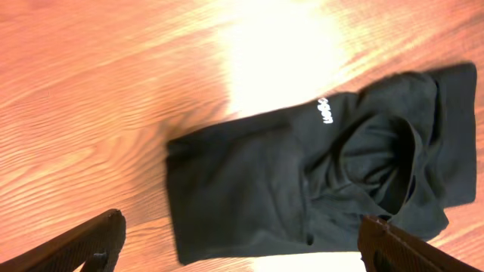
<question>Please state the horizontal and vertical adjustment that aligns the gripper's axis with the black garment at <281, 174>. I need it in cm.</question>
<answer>Go 4.4 cm right and 8.8 cm down.</answer>
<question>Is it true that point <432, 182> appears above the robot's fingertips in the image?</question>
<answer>Yes.</answer>
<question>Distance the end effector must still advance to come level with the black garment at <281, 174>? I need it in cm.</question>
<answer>16.1 cm more.</answer>
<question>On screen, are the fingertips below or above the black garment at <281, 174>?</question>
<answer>In the frame, the fingertips are below the black garment at <281, 174>.</answer>
